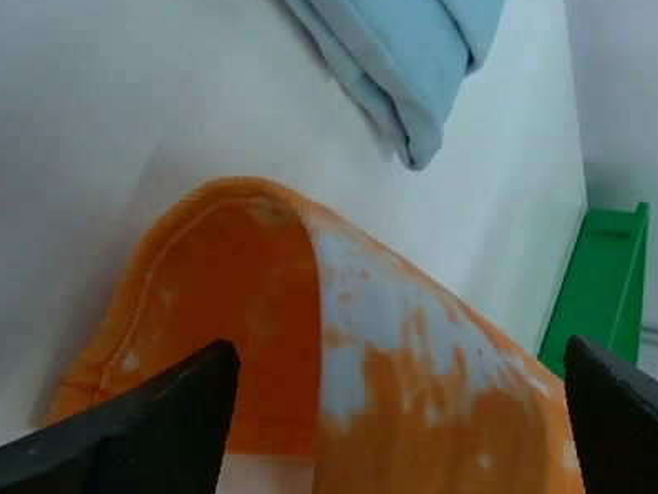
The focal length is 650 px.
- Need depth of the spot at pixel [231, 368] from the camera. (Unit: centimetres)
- 14.6 centimetres or so.
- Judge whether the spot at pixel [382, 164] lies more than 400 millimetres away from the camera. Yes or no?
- no
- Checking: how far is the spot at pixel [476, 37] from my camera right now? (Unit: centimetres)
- 24.9 centimetres, roughly.
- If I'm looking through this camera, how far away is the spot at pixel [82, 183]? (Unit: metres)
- Its depth is about 0.154 metres.
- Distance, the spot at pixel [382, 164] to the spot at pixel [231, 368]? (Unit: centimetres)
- It's about 14.5 centimetres.
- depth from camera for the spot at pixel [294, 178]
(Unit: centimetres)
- That's 22.1 centimetres.
